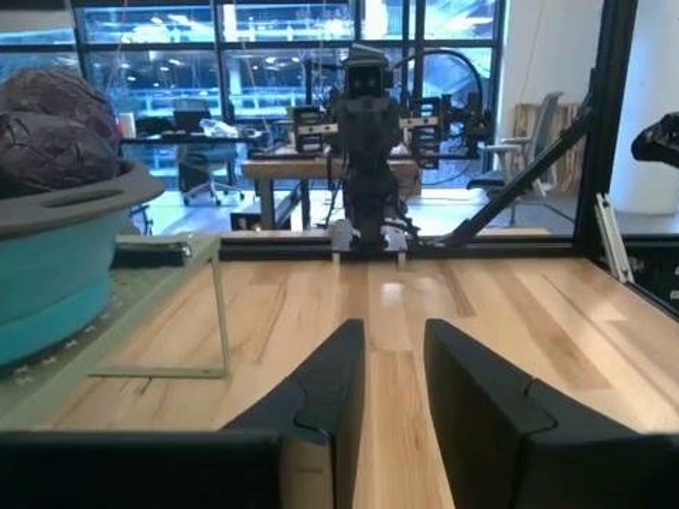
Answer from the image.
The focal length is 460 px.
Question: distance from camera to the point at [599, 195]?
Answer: 0.72 m

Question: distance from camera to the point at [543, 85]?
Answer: 3.86 m

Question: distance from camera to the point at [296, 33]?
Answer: 3.93 m

